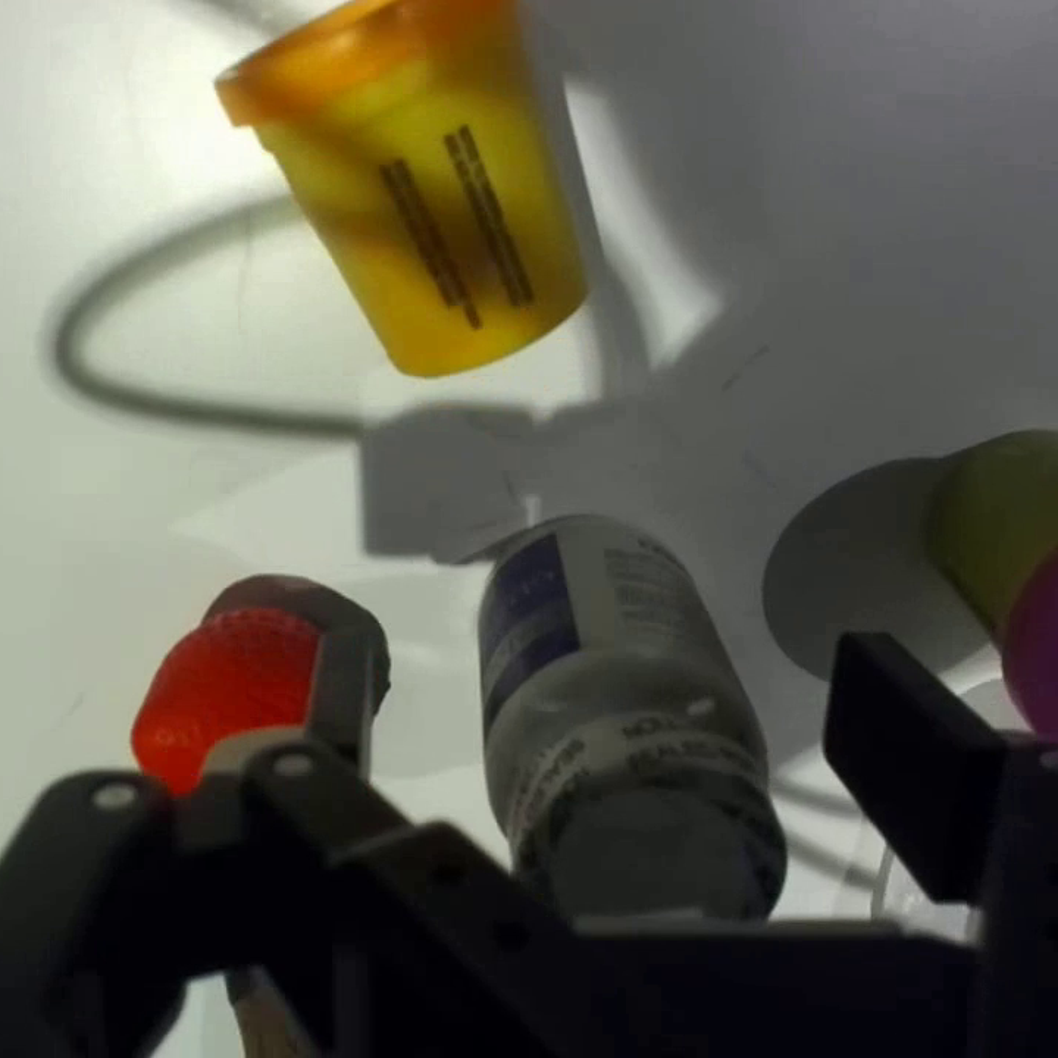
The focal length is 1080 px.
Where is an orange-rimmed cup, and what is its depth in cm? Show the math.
Location: (385, 105)
Edges: (320, 232), (539, 123)
Apparent size = √((539 - 320)² + (232 - 123)²) = 245 px
True size ≈ 3.7 cm
Distance = focal length × true size / apparent size = 1080 × 3.7 / 245 = 16.3 cm
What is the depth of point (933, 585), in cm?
22.9
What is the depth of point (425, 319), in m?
0.17
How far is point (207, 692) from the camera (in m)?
0.20
